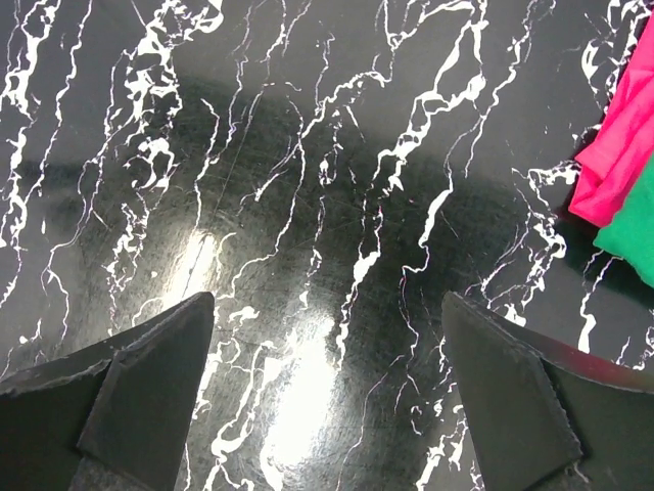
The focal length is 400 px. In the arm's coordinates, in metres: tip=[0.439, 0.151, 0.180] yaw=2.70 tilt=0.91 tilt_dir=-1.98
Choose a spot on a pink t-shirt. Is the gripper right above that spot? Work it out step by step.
Pink t-shirt: pixel (614, 161)
Going straight down, the gripper lands at: (340, 283)
Gap right in the image ≈ 0.201 m
Gap up in the image ≈ 0.088 m
Image right, in the arm's axes = (cos(yaw), sin(yaw)) = (cos(2.70), sin(2.70)) = (-0.904, 0.427)
Image up, in the arm's axes = (-sin(yaw), cos(yaw)) = (-0.427, -0.904)
Move = gap right × image right + gap up × image up = 0.201 × (-0.904, 0.427) + 0.088 × (-0.427, -0.904) = (-0.219, 0.006) m
Goal = tip + move = (0.439, 0.151) + (-0.219, 0.006) = (0.220, 0.157) m
Distance to move = √((-0.219)² + 0.006²) = 0.219 m
Lined up (within 0.02 m)? 0.219 ≥ 0.02, so no
